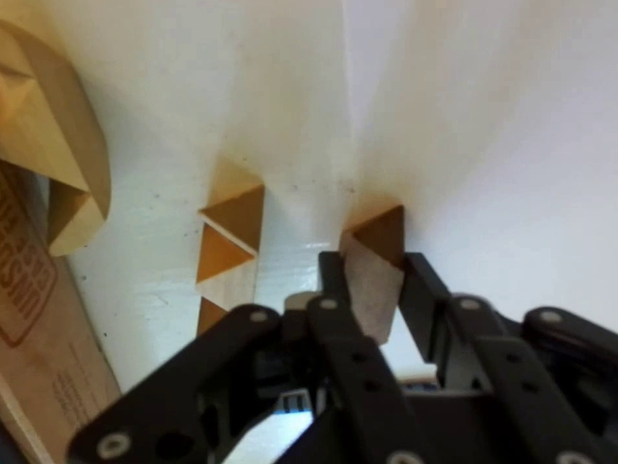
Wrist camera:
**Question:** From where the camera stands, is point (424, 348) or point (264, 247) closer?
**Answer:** Point (424, 348).

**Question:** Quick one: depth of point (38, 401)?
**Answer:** Approx. 16 centimetres.

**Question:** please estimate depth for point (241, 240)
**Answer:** Approx. 15 centimetres.

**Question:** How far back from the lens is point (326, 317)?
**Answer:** Approx. 12 centimetres.

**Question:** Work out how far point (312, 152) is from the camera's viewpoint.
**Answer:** Approx. 16 centimetres.

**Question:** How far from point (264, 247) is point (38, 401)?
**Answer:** Approx. 9 centimetres.

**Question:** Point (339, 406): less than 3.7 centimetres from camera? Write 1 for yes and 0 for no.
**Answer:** 0

